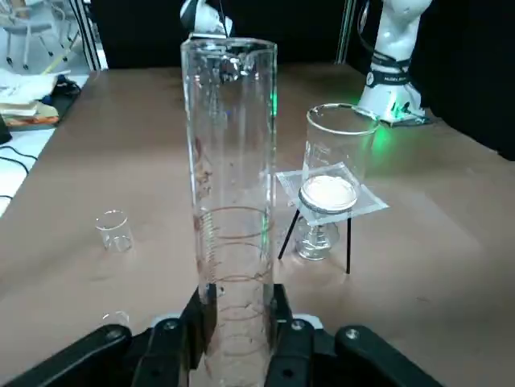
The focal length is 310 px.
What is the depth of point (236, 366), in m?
0.14
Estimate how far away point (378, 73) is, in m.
0.95
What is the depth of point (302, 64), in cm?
153.0
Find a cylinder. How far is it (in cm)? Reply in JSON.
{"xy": [228, 72], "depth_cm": 10.2}
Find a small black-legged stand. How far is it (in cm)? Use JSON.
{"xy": [298, 213], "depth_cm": 47.0}
